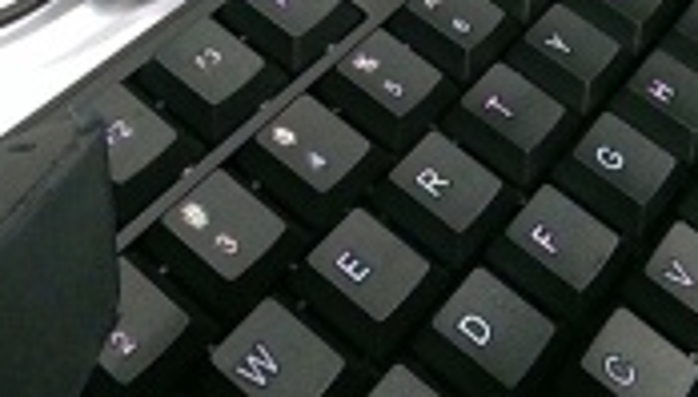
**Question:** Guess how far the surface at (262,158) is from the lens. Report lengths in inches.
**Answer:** 5.3 in

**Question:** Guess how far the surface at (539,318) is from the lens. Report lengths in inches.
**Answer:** 5.0 in

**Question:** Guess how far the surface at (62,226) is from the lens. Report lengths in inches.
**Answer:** 3.3 in

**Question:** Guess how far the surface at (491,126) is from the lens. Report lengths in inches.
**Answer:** 5.5 in

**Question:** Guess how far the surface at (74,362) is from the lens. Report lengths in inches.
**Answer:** 3.5 in

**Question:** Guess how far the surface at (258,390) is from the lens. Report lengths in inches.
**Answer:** 4.6 in

